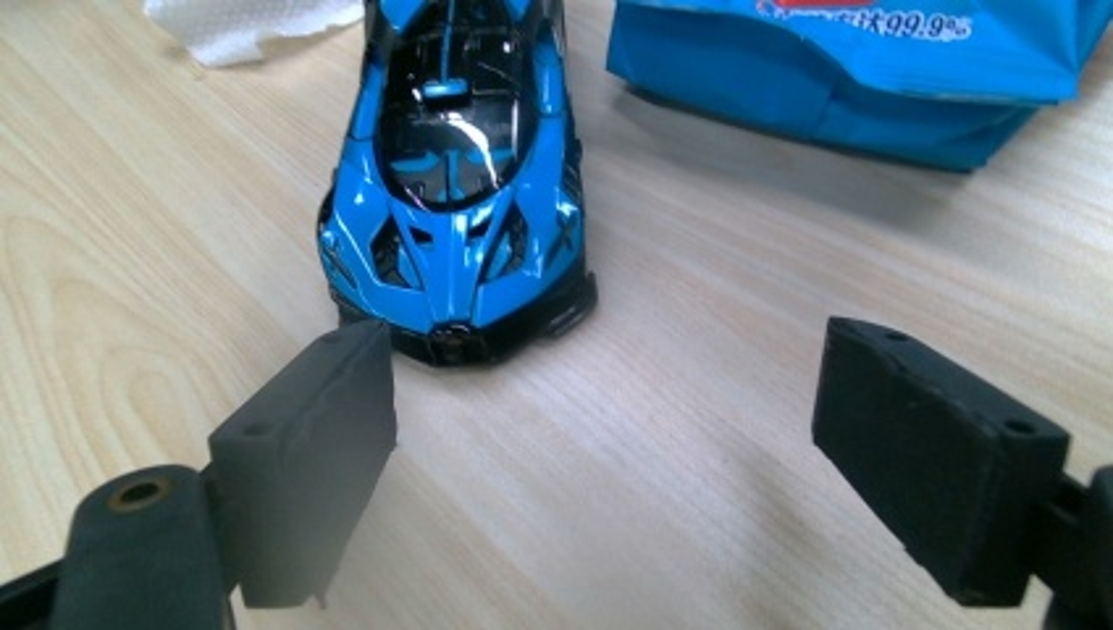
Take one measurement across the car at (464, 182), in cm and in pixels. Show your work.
True size ~ 6.4 cm
Edge pixels: (334, 182), (581, 182)
Size in pixels = 581 - 334 = 247 px
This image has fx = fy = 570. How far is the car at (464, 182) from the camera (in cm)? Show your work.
Distance = focal length * true size / size in pixels = 570 * 6.4 / 247 = 14.8 cm
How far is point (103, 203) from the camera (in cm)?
19.1
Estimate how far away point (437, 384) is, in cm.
14.3
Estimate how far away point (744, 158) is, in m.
0.17
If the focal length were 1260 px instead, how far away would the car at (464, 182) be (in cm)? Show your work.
Distance = focal length * true size / size in pixels = 1260 * 6.4 / 247 = 32.6 cm
